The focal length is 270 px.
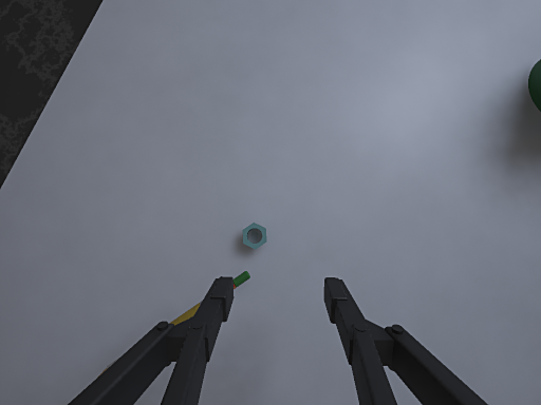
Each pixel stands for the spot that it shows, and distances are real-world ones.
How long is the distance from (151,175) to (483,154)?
0.980 feet

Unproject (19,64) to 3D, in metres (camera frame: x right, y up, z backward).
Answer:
(-1.042, 0.573, -1.128)

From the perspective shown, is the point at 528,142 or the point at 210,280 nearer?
the point at 210,280

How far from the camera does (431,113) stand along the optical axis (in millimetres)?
252

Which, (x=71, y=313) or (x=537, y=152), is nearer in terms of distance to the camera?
(x=71, y=313)

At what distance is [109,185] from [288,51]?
0.204 meters

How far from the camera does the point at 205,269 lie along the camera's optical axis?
227 millimetres

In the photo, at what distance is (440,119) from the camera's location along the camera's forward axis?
0.251 meters

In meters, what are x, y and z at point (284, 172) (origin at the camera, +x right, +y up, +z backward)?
(0.013, 0.027, -0.241)

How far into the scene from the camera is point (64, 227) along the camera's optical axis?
9.03 inches

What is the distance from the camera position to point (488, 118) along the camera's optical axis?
0.253 metres

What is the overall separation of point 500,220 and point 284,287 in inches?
7.81

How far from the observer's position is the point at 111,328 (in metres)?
0.219

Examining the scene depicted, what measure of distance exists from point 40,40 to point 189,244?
1.473 meters

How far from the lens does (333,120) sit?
249 mm

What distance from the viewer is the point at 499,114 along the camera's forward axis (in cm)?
25.4

